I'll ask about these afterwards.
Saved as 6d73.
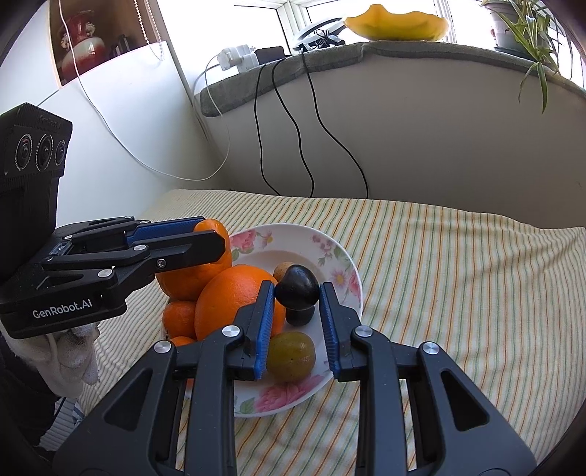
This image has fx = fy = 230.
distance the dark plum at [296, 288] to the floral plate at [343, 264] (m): 0.069
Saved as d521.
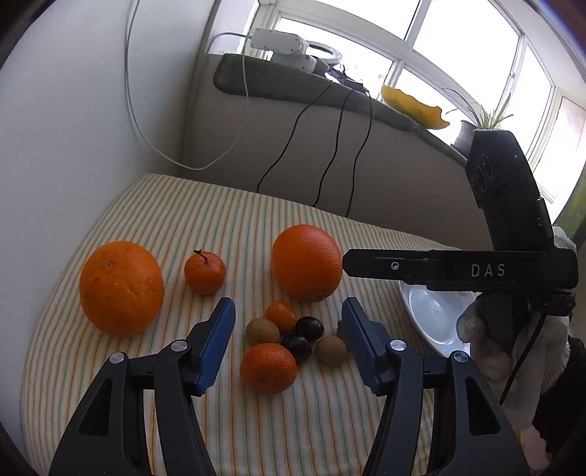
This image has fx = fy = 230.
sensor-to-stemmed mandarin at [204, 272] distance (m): 0.180
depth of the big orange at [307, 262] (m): 0.194
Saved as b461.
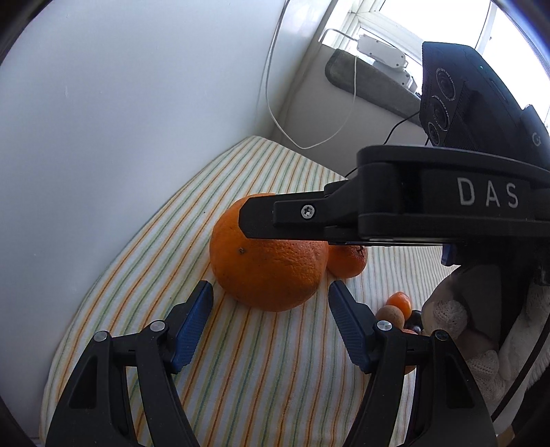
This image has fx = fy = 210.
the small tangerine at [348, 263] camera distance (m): 0.164
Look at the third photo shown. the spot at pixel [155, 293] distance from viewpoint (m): 0.113
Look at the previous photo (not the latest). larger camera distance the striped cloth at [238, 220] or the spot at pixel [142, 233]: striped cloth at [238, 220]
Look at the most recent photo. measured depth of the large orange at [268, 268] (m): 0.103
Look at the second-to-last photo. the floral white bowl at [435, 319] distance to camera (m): 0.246
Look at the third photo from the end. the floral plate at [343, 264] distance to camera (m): 0.173
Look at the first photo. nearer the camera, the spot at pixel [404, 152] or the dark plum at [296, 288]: dark plum at [296, 288]
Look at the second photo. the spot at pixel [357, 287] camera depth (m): 0.254
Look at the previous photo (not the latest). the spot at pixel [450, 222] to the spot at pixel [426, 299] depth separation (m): 0.319
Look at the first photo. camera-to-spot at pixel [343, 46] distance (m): 0.267
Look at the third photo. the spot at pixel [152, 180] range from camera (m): 0.129
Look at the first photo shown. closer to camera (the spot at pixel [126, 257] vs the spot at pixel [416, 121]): spot at pixel [126, 257]
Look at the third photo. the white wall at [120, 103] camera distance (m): 0.066
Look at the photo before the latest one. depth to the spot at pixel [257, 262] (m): 0.236
